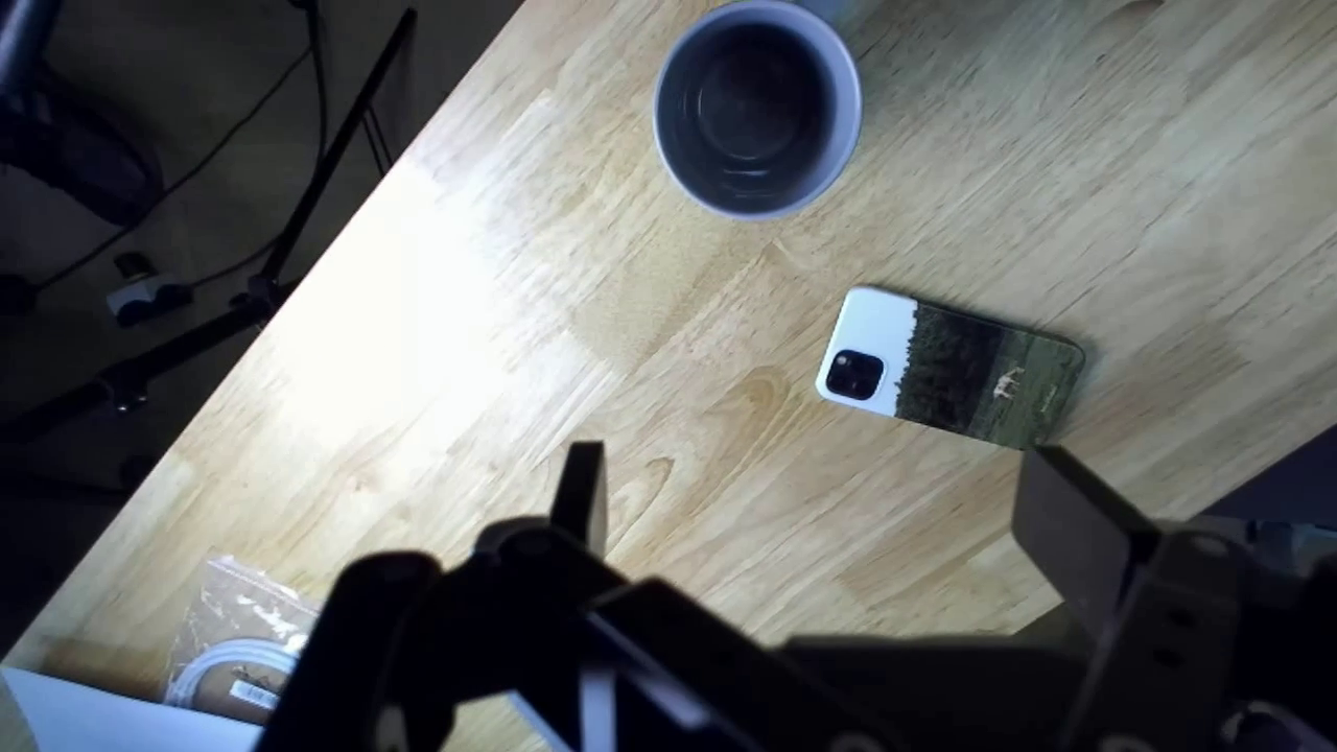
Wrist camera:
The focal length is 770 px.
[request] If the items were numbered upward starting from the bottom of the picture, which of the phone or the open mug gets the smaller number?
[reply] the phone
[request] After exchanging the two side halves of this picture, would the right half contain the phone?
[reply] no
